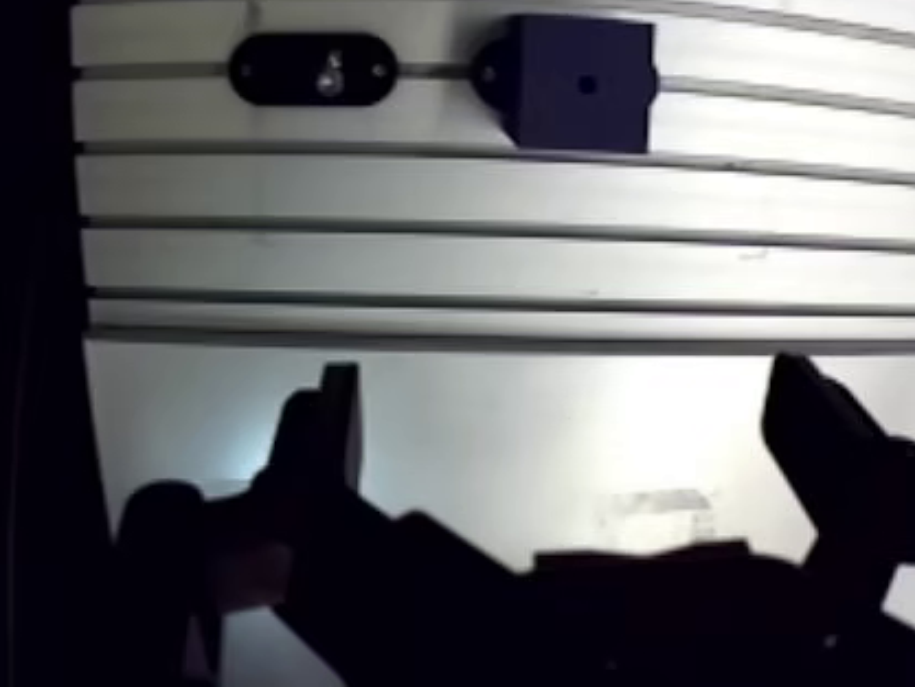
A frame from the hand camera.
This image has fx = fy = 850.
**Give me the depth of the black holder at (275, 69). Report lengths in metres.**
Close to 0.498 m.

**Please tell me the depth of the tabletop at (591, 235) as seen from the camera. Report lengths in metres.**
Looks like 0.547 m.

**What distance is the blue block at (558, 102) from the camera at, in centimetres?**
It's roughly 44.9 cm from the lens.

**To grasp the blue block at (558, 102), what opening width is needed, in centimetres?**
Looks like 7.4 cm.

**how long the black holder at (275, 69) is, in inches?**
I make the black holder at (275, 69) about 4.2 in.

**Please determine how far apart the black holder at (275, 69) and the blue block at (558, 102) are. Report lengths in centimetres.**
Looks like 17.3 cm.

